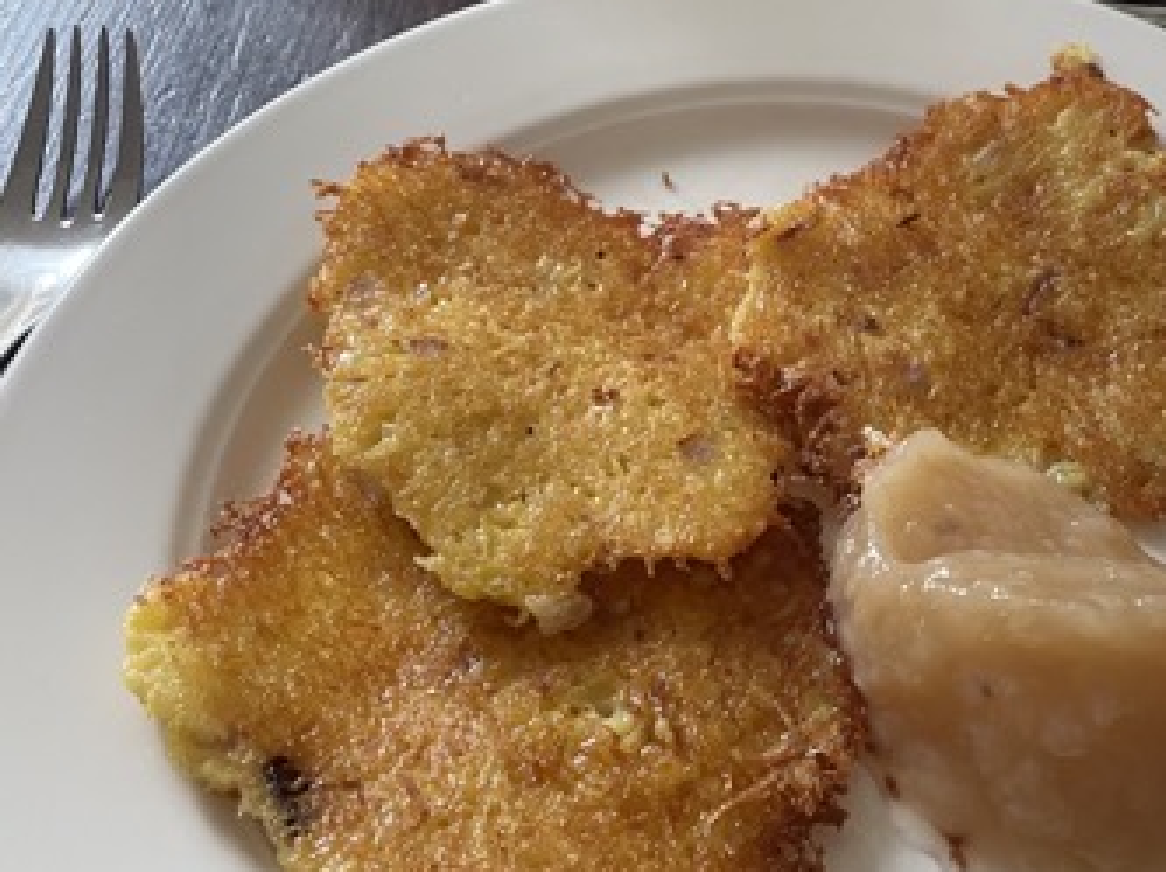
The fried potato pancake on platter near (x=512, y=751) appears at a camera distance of 38.7 centimeters.
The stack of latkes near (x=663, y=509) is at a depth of 40.3 centimeters.
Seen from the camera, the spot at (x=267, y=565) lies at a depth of 40.1 centimeters.
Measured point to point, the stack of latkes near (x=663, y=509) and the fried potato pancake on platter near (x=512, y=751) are 4.3 centimeters apart.
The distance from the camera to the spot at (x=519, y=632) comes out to 40.0 centimeters.
